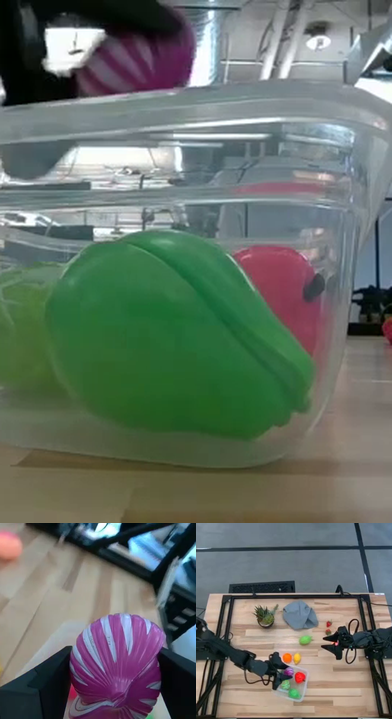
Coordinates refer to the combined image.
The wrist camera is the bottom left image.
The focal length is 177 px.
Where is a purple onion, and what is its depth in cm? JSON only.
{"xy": [118, 658], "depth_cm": 7.2}
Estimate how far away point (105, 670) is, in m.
0.072
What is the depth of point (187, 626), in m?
0.658
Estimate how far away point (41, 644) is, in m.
0.254
